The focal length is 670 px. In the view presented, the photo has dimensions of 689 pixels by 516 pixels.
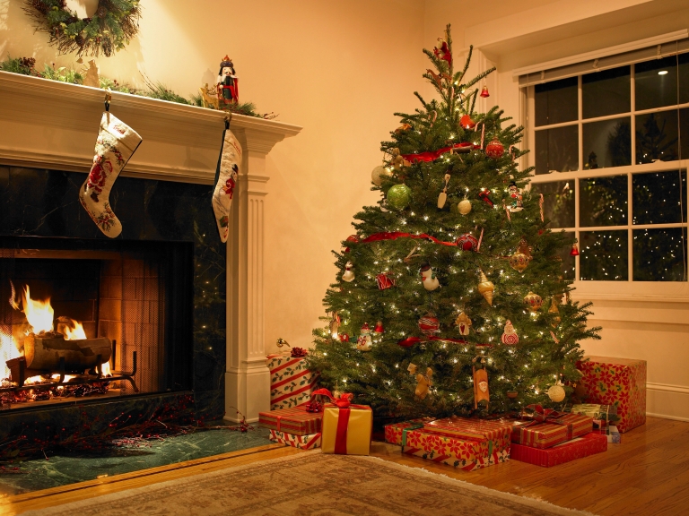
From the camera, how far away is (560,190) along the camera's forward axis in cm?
495

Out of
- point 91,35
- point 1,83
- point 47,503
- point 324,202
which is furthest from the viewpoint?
point 324,202

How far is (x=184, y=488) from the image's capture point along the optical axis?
2643 millimetres

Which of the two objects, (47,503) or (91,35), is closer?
(47,503)

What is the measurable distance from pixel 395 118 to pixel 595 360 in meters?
2.37

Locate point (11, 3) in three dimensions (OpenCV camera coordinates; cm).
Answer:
(-165, -126, 333)

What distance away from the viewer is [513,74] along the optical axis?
5113mm

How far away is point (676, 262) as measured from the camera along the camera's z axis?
4.36m

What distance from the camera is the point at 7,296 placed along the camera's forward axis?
330cm

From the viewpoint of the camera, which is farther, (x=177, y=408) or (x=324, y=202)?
(x=324, y=202)

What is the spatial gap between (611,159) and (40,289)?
374cm

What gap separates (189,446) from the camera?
3.32m

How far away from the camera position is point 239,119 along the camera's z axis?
376 centimetres

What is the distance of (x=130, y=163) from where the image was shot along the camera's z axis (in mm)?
3490

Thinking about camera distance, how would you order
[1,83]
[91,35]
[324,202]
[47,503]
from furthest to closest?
[324,202] → [91,35] → [1,83] → [47,503]

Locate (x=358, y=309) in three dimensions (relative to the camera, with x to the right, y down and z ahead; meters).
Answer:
(0.07, 0.27, 3.55)

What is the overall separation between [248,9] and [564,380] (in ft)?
9.86

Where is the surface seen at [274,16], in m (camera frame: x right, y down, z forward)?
(-0.46, -1.61, 4.48)

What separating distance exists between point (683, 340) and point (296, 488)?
2.82 m

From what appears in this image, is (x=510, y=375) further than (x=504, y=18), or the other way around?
(x=504, y=18)

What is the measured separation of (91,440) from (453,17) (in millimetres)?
4031

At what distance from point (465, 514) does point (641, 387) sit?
2040mm

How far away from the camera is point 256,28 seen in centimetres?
437
